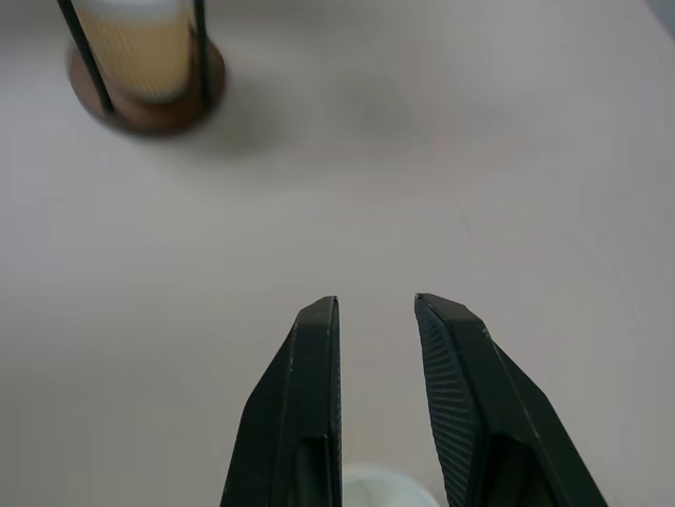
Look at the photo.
(1) Camera-wise, pixel x=448, y=184 or pixel x=515, y=385, which is closer?
Solution: pixel x=515, y=385
(2) Please tell me whether pixel x=77, y=104 or pixel x=302, y=399 is farther from the camera.
Solution: pixel x=77, y=104
(3) Find the depth of pixel x=327, y=394. Answer in inches.
Solution: 2.6
(4) Please report the distance between the lens and pixel x=466, y=362. Answer in inches.
Solution: 2.7
(5) Distance from pixel x=448, y=184 to pixel x=327, y=394? Answer in inches.
Solution: 11.6
(6) Report the depth value at pixel x=550, y=426. Answer in inches.
Solution: 2.5
(7) Could you tell me how far apart pixel x=515, y=385 and pixel x=550, y=426 really are? Answer in inches.
Solution: 0.3
